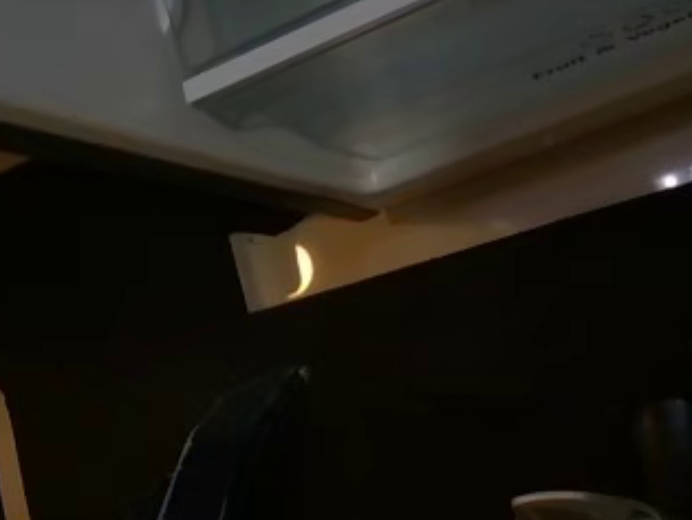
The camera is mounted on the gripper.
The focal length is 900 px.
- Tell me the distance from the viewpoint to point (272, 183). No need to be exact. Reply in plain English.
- Point (272, 183) lies at roughly 53 cm from the camera.
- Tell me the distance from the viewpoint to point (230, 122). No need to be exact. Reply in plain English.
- Point (230, 122) lies at roughly 48 cm from the camera.
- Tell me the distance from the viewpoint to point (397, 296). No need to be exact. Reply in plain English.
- Point (397, 296) lies at roughly 71 cm from the camera.
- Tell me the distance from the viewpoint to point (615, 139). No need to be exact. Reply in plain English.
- Point (615, 139) lies at roughly 62 cm from the camera.
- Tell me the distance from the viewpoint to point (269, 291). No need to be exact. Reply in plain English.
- Point (269, 291) lies at roughly 76 cm from the camera.
